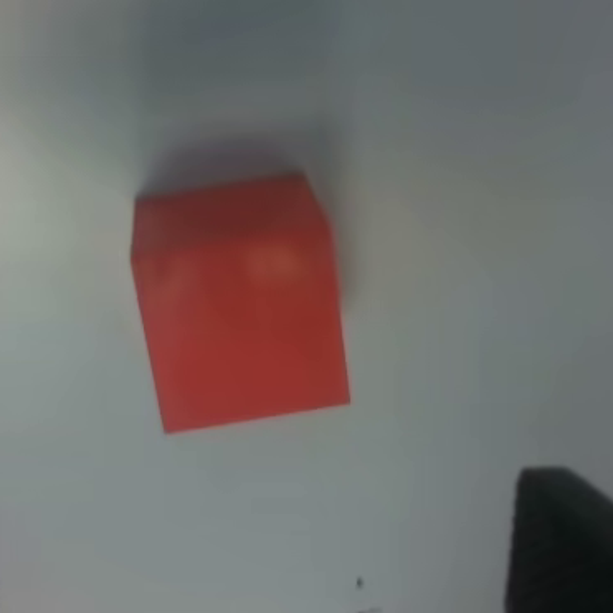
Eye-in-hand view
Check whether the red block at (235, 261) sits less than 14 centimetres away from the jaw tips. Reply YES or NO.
YES

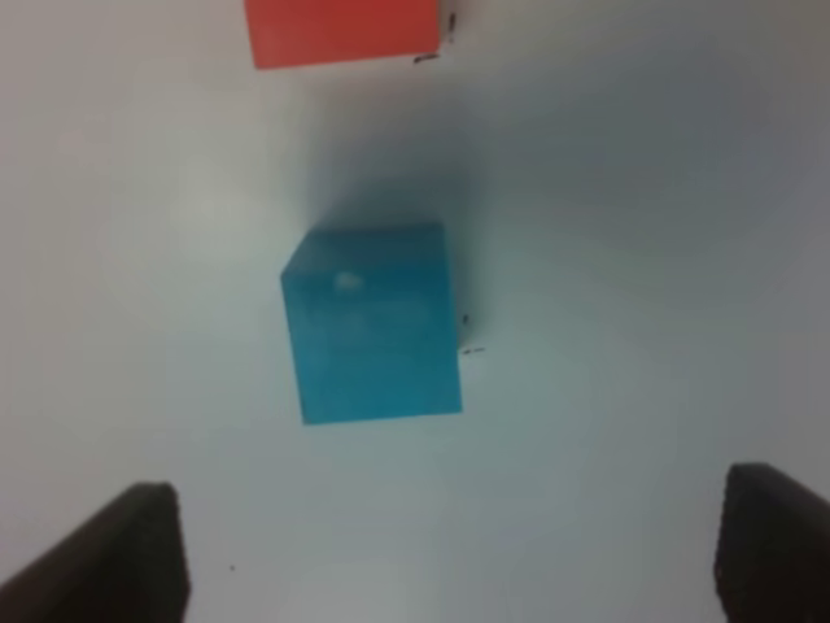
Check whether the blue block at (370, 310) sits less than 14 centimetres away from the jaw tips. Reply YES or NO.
YES

